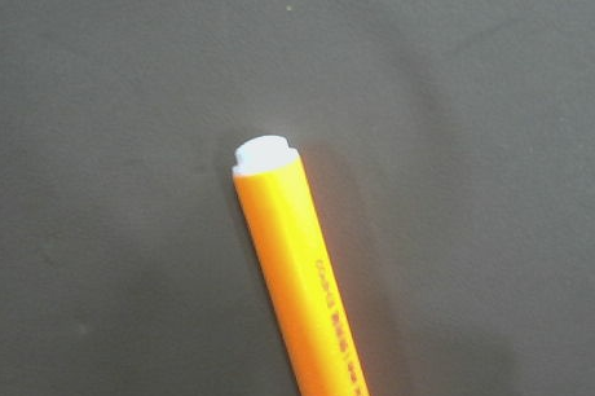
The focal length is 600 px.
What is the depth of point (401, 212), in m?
0.15
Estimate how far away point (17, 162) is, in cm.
14.4
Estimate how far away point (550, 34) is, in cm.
14.2
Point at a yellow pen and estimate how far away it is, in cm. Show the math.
Location: (268, 172)
Endpoints: (272, 299), (335, 281)
Apparent size = sqrt((335 - 272)^2 + (299 - 281)^2) = 66 px
Actual size: about 1.5 cm
Depth = focal length * actual size / apparent size = 600 * 1.5 / 66 = 13.6 cm
